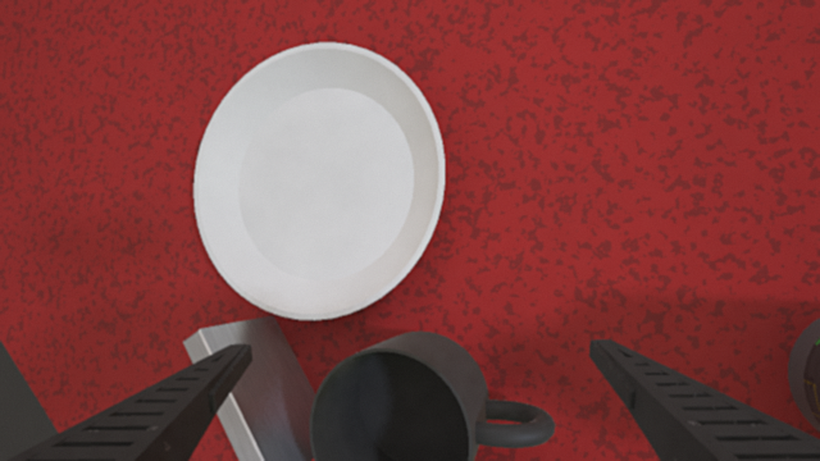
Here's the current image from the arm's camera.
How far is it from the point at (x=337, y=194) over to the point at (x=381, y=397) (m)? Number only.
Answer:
0.123
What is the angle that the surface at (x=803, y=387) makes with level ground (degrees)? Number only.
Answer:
89
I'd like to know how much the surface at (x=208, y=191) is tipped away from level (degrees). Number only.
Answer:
41
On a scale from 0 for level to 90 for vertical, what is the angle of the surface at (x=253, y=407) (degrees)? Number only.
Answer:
90
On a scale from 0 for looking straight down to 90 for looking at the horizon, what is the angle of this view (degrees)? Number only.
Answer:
17
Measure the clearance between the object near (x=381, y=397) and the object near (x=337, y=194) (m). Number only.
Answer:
0.022
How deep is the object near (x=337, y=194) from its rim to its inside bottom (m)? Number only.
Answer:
0.015
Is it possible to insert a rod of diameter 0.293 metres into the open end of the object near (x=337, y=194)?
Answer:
No.
